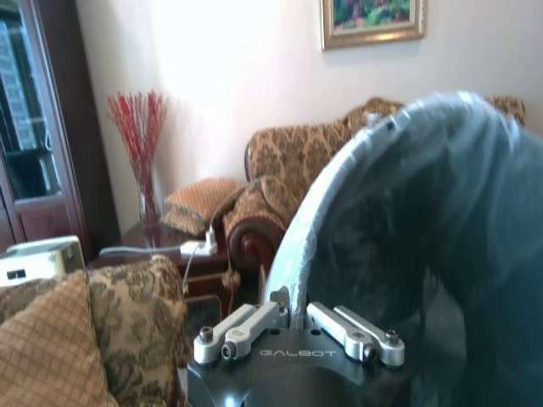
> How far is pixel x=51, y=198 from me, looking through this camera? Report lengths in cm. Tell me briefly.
Pixel x=51, y=198 lies at roughly 180.8 centimetres from the camera.
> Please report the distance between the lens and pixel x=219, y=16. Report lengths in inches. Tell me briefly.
Pixel x=219, y=16 lies at roughly 80.2 inches from the camera.
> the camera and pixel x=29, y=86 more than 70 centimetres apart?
yes
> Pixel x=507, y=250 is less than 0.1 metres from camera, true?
no
